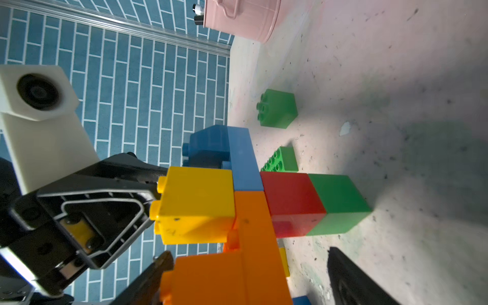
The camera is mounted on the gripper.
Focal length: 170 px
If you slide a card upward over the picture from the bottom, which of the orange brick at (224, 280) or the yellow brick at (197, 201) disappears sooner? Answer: the orange brick
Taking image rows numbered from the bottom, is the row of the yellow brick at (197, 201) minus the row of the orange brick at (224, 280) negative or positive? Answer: positive
